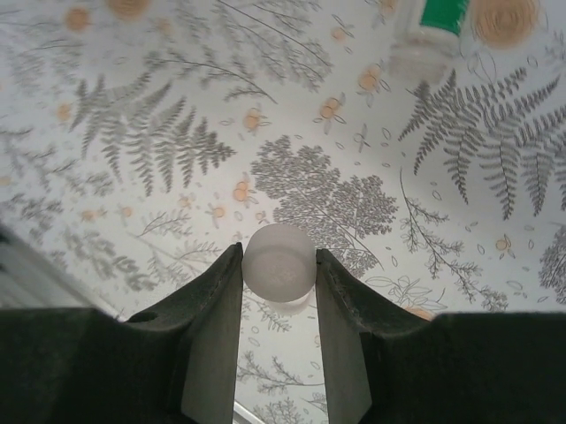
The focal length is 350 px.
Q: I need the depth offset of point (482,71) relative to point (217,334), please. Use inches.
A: 6.1 inches
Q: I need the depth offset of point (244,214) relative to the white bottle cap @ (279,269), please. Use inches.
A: 6.1 inches
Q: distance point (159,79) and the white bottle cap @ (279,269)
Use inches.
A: 9.1 inches
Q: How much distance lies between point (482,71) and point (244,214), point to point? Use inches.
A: 8.1 inches
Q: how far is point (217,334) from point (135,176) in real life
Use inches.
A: 10.1 inches
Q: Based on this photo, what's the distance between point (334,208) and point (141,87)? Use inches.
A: 7.7 inches
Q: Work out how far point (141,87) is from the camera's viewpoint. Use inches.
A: 11.7 inches
